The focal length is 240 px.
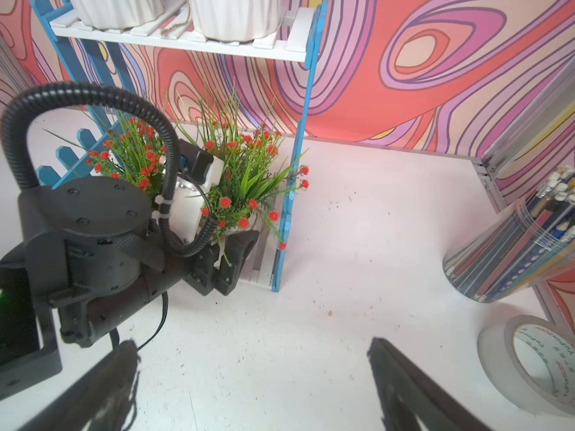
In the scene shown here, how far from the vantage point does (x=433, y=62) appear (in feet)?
1.649

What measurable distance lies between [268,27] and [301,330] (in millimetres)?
347

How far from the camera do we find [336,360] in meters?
0.340

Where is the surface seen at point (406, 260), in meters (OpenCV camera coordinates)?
(0.200, 0.072, 0.444)

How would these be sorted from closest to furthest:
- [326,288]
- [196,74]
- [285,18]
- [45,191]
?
[45,191]
[285,18]
[326,288]
[196,74]

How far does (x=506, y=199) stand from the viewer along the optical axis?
56.9 centimetres

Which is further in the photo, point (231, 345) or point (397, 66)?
point (397, 66)

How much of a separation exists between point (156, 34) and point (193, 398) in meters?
0.389

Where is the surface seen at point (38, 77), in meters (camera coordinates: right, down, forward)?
(-0.681, -0.355, 0.581)

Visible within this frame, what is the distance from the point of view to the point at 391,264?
435mm

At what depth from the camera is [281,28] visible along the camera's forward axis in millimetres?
261

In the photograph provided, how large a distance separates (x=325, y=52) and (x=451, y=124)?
12.77 inches

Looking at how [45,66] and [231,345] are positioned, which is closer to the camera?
[231,345]

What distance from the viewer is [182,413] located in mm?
280

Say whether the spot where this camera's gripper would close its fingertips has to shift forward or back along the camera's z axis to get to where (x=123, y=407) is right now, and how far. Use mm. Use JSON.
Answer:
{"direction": "back", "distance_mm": 19}

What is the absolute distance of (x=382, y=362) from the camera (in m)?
0.095

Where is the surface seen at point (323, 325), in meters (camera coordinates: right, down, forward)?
(0.051, 0.150, 0.364)

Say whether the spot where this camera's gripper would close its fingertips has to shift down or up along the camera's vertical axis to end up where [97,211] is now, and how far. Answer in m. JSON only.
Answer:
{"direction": "up", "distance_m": 0.053}

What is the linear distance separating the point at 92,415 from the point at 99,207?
12.2cm

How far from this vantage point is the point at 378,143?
25.20 inches

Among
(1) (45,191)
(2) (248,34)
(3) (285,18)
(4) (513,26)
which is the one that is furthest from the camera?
(4) (513,26)

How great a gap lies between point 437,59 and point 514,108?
0.199 meters

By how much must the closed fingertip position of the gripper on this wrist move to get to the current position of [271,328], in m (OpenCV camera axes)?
(-0.014, 0.102, 0.256)

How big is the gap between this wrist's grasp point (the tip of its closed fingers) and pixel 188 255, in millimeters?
154

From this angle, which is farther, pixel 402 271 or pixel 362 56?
pixel 362 56

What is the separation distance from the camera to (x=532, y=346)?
372mm
